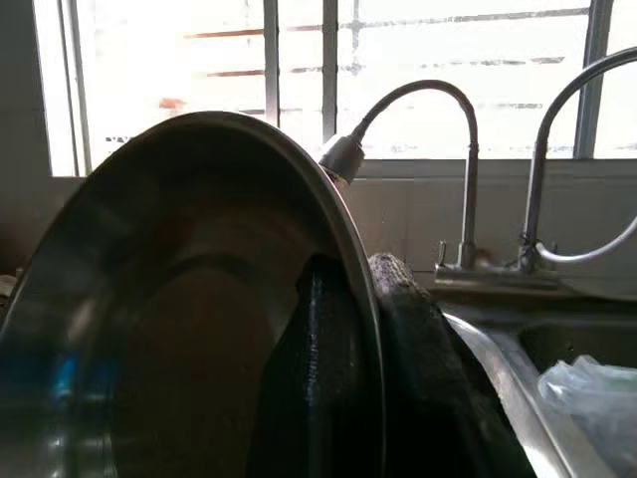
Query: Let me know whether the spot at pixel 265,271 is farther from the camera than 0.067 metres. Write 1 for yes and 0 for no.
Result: 1
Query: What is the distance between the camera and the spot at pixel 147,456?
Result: 0.14 metres.
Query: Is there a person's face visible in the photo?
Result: No, there isn't.
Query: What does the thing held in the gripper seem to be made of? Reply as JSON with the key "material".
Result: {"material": "metal"}
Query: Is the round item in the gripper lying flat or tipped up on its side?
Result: It is tipped up on its side.
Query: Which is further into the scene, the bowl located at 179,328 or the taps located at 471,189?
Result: The taps.
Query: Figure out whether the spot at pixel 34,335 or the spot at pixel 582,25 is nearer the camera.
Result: The spot at pixel 34,335.
